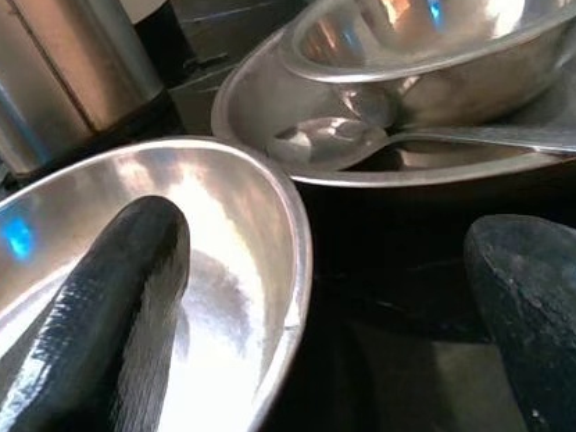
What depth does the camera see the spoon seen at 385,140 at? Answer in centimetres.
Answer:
Maybe 18.9 centimetres.
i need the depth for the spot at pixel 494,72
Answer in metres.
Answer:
Roughly 0.176 metres from the viewpoint.
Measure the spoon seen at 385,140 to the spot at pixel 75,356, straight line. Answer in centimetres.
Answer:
About 14.7 centimetres, straight-line.
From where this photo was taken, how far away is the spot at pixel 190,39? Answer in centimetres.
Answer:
About 45.3 centimetres from the camera.
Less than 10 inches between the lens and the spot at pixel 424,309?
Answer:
Yep.
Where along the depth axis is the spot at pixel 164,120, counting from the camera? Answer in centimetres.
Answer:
Depth: 34.1 centimetres.
